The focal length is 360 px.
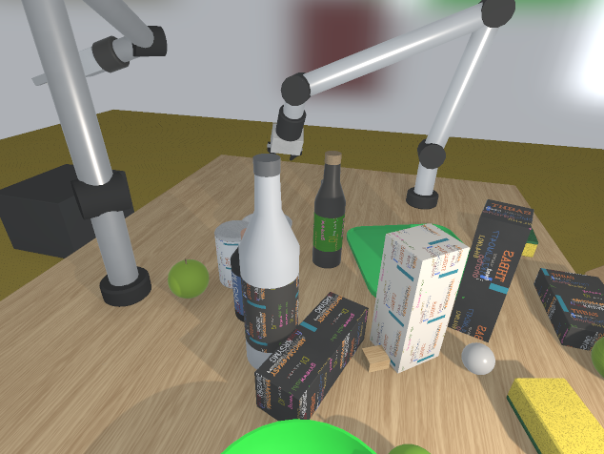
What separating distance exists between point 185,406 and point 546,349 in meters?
0.536

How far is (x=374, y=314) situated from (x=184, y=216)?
1.893 ft

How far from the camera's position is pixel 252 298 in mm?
444

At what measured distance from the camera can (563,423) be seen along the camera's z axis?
40.5cm

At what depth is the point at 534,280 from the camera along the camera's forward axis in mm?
689

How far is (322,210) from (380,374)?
0.298 meters

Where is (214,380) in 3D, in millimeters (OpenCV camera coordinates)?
(-120, 211, 492)

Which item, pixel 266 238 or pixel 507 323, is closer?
pixel 266 238

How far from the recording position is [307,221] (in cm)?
89.9

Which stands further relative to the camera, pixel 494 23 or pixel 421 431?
pixel 494 23

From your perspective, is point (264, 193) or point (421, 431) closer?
point (264, 193)

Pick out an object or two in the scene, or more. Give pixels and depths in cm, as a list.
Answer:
- ball (478, 359): 48.8 cm
- bottle (329, 215): 66.7 cm
- block (375, 358): 50.8 cm

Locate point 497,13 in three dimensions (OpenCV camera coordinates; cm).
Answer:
(40.7, -44.3, 74.3)

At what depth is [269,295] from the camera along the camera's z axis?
0.436 meters

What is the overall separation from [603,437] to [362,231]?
1.790ft

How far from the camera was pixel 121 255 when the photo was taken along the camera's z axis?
58.6 centimetres

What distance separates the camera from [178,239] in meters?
0.811

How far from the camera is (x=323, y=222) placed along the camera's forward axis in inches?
26.68
